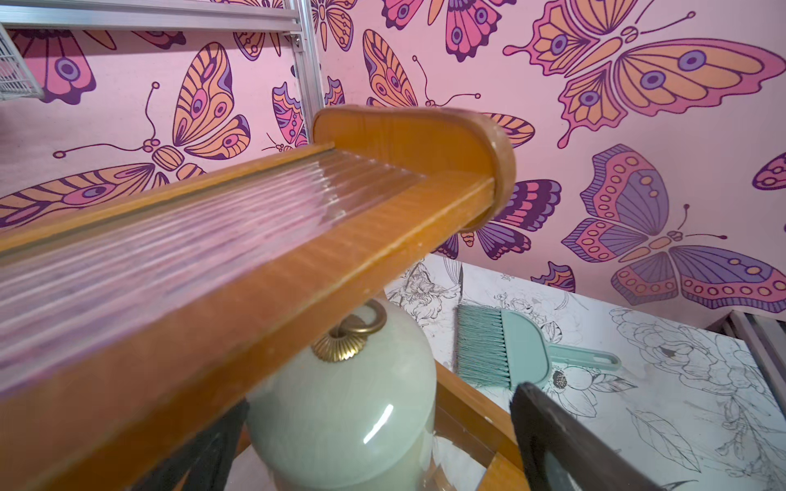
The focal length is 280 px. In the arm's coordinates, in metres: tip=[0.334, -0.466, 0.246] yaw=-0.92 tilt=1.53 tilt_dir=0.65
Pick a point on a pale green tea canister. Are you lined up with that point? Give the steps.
Pale green tea canister: at (340, 425)
Going straight down, the gripper lands at: (380, 396)
Gap right in the picture ~ -0.013 m
Gap up in the picture ~ -0.009 m
Picture right, in the arm's axes = (cos(yaw), sin(yaw)) = (cos(-0.92), sin(-0.92)) = (0.606, -0.796)
Picture up, in the arm's axes = (-sin(yaw), cos(yaw)) = (0.796, 0.606)
Move = gap right * picture right + gap up * picture up = -0.013 * (0.606, -0.796) + (-0.009) * (0.796, 0.606) = (-0.015, 0.005) m
Goal = tip + move = (0.334, -0.466) + (-0.015, 0.005) = (0.319, -0.461) m
Distance to move = sqrt((-0.015)**2 + 0.005**2) = 0.016 m
Lined up (within 0.02 m)? 0.016 < 0.02, so yes
